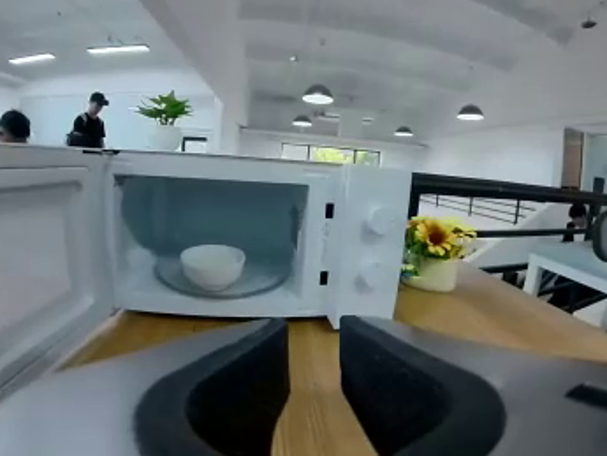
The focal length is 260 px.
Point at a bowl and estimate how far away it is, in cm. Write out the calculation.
Pixel: (212, 268)
Edges: (183, 268), (241, 268)
Size in pixels = 241 - 183 = 58 px
True size ≈ 8.8 cm
Depth = focal length * true size / size in pixels = 260 * 8.8 / 58 = 39.4 cm
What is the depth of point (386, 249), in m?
0.368
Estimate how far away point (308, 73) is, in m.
5.444
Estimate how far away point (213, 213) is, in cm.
59.1
